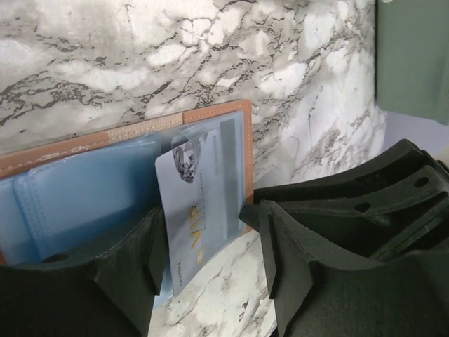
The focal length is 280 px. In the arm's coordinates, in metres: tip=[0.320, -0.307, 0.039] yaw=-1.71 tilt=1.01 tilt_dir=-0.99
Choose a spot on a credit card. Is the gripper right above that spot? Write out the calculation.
Credit card: pixel (200, 203)
Where the gripper would land: (195, 200)
Error right in the picture: about 0.005 m
Error up in the picture: about -0.003 m
Picture right, in the arm's axes = (cos(yaw), sin(yaw)) = (cos(-1.71), sin(-1.71)) = (-0.139, -0.990)
Picture up, in the arm's axes = (-sin(yaw), cos(yaw)) = (0.990, -0.139)
Move = error right * picture right + error up * picture up = 0.005 * (-0.139, -0.990) + (-0.003) * (0.990, -0.139) = (-0.004, -0.005) m
Target = tip + move = (0.320, -0.307) + (-0.004, -0.005) = (0.316, -0.312) m
Length of the move = sqrt((-0.004)^2 + (-0.005)^2) = 0.006 m
Lined up (within 0.02 m)? 0.006 < 0.02, so yes
